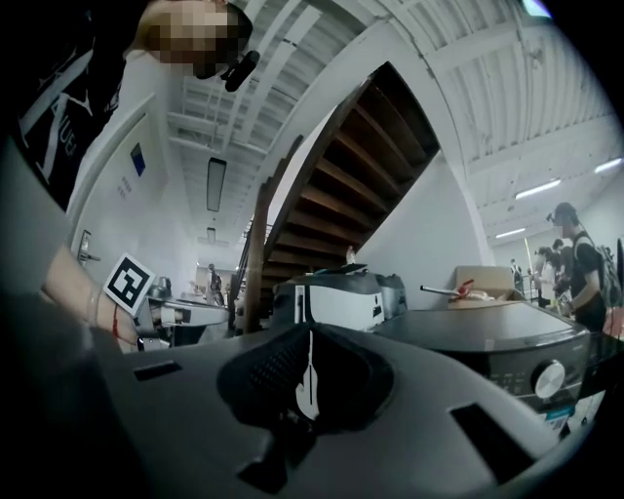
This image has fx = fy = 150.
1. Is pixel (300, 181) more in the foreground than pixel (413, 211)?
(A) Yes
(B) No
A
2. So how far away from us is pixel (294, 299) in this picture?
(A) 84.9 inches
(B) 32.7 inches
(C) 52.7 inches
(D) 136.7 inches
B
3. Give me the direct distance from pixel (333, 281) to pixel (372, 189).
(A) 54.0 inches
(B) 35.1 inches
A
